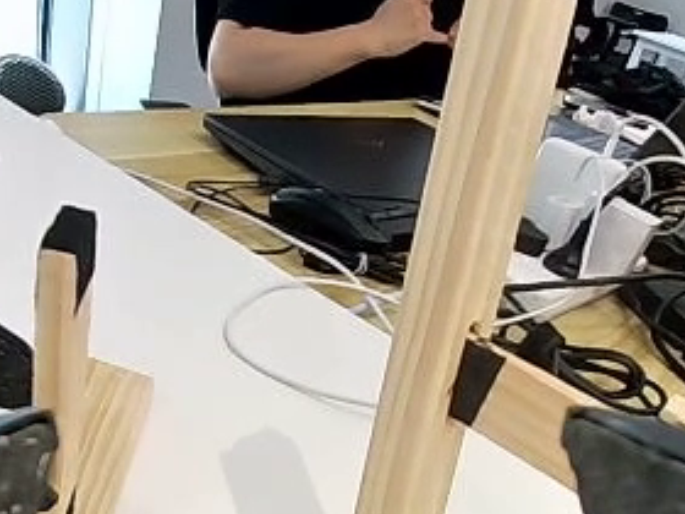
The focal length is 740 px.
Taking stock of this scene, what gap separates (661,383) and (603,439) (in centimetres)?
52.7

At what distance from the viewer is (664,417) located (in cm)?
49.4

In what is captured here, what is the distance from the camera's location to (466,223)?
0.205 metres

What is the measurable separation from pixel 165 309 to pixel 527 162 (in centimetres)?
28.9

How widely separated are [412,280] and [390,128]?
28.54 inches

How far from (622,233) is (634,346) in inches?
3.66

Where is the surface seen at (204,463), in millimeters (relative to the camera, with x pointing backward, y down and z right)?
(-335, 97, -65)

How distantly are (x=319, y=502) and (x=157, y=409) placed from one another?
0.312 ft

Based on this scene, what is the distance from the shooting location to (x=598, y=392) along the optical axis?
19.84 inches

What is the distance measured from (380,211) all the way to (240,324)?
23.1 cm

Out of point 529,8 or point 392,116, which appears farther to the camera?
point 392,116

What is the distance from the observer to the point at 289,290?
20.36 inches

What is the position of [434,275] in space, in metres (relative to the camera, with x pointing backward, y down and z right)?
(-0.207, 0.005, 0.025)

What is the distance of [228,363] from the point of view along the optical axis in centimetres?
41.6

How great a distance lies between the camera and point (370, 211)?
2.093 ft

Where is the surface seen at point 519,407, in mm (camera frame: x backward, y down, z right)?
(-209, 43, 50)

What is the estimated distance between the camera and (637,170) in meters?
0.658

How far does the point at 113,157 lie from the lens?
2.171ft

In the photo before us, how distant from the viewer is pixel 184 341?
1.383 feet
